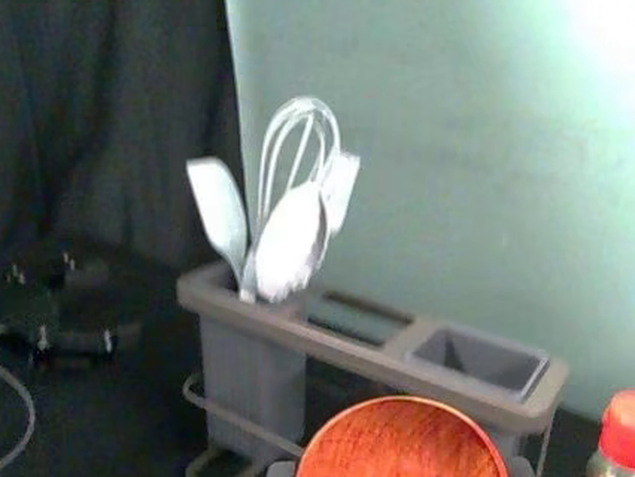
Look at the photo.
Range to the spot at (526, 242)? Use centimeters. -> Approximately 81.8 cm
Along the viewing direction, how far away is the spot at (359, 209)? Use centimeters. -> Approximately 97.2 cm
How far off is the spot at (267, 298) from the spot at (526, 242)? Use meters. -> Approximately 0.572 m
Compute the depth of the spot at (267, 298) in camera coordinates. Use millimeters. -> Approximately 350 mm
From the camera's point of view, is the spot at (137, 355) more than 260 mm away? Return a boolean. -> True
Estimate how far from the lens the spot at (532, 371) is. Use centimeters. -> Approximately 29.9 cm
